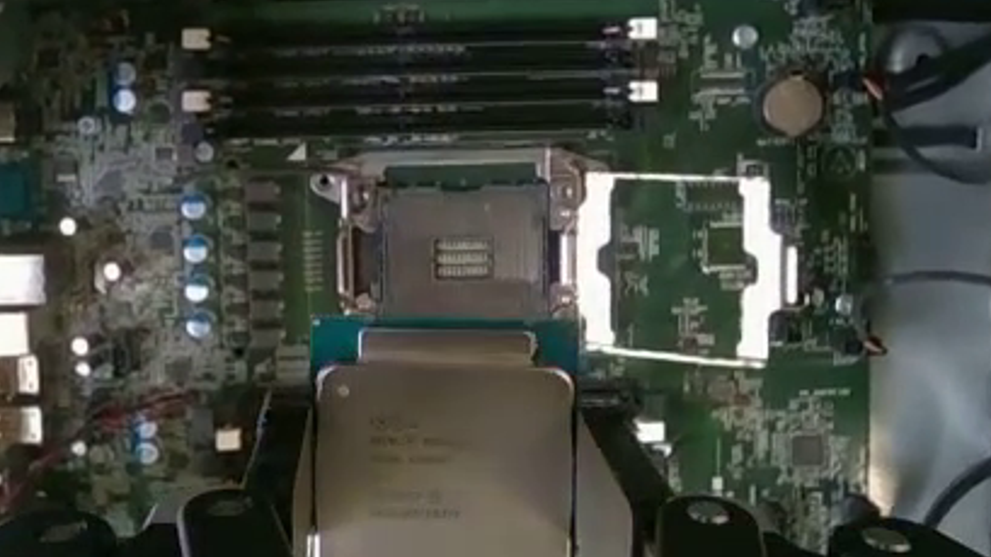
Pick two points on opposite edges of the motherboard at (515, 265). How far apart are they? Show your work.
Actual span ≈ 28.4 cm
Edge pixels: (46, 262), (867, 269)
Span in pixels = √((867 − 46)² + (269 − 262)²) = 821 px
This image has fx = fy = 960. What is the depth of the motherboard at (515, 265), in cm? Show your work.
Distance from the camera = focal length × actual span ÷ span in pixels = 960 × 28.4 ÷ 821 = 33.2 cm
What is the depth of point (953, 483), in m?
0.340
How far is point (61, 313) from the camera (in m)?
0.336
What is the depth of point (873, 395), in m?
0.353
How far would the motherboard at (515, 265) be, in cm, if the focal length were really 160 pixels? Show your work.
Distance from the camera = focal length × actual span ÷ span in pixels = 160 × 28.4 ÷ 821 = 5.5 cm
